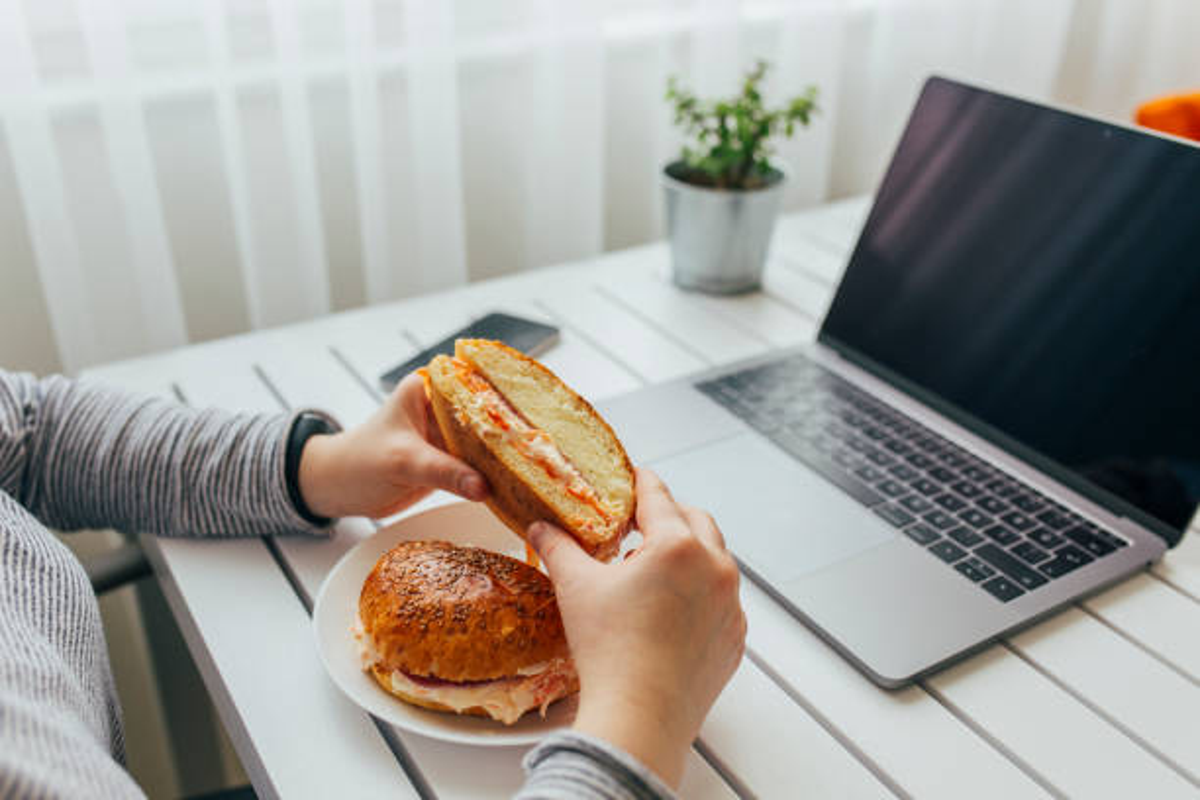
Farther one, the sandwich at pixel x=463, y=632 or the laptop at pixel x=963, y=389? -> The laptop.
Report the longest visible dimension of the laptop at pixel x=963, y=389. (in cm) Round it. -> 37 cm.
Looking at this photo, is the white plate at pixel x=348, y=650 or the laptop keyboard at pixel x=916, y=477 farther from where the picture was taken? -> The laptop keyboard.
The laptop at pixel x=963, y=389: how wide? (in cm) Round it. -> 25 cm.
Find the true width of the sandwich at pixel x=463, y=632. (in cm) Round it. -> 11 cm.
